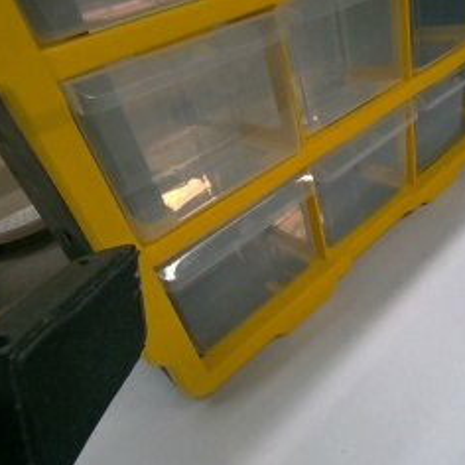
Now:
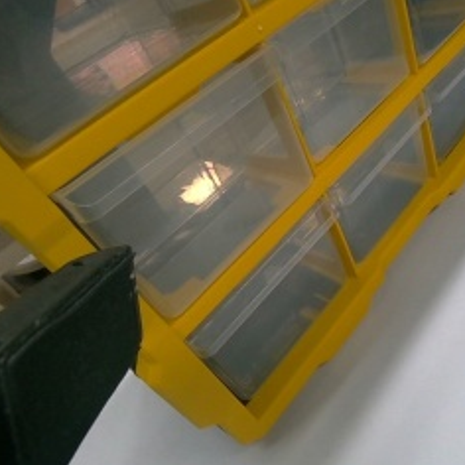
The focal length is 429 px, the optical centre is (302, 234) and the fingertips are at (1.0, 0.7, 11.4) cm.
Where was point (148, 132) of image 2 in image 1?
[161, 51]
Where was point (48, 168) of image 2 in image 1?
[62, 56]
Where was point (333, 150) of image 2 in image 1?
[323, 129]
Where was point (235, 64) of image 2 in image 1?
[248, 16]
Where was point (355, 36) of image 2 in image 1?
[358, 34]
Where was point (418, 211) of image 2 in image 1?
[392, 212]
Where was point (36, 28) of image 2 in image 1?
out of view
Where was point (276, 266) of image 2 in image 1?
[253, 221]
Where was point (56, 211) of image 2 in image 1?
[59, 97]
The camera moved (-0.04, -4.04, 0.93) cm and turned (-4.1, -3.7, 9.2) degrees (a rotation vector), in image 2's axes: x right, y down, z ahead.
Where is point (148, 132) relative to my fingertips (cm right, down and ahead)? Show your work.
Same point in image 1: (161, 51)
Lens distortion: small
Corrected for the turn = (161, 51) rotated by (4.1, 3.7, -9.2) degrees = (157, 41)
Shift in y = 41 - 132 = -91 px
Pixels from centre = 41 - 234 = -193 px
Depth = (focal length * move down - pixels from centre * move ahead) / shift = (429 * (-4.04) - (-193) * 0.93) / (-91) = (-1733.16 - (-179.49)) / (-91) = -1553.67 / (-91) = 17.1 cm
Right of the camera = (x - centre x) * depth / focal length = (148 - 302) * 17.1 / 429 = -6.1 cm
Down from the camera = (y - centre y) * depth / focal length = (132 - 234) * 17.1 / 429 = -4.1 cm
From the fingertips = (right, down, depth) - fingertips = (-6.1, -4.1, 17.1) - (1.0, 0.7, 11.4) = (-7.1, -4.8, 5.7) cm
Between the fingers? no
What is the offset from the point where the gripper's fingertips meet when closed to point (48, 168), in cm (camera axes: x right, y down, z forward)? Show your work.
Same point in image 1: (62, 56)
Lens distortion: small
Corrected for the turn = (62, 56) rotated by (4.1, 3.7, -9.2) degrees = (64, 65)
Shift in y = 65 - 168 = -103 px
Pixels from centre = 65 - 234 = -169 px
Depth = (focal length * move down - pixels from centre * move ahead) / shift = (429 * (-4.04) - (-169) * 0.93) / (-103) = (-1733.16 - (-157.17)) / (-103) = -1575.99 / (-103) = 15.3 cm
Right of the camera = (x - centre x) * depth / focal length = (48 - 302) * 15.3 / 429 = -9.1 cm
Down from the camera = (y - centre y) * depth / focal length = (168 - 234) * 15.3 / 429 = -2.4 cm
From the fingertips = (right, down, depth) - fingertips = (-9.1, -2.4, 15.3) - (1.0, 0.7, 11.4) = (-10.1, -3.1, 3.9) cm
Between the fingers? no
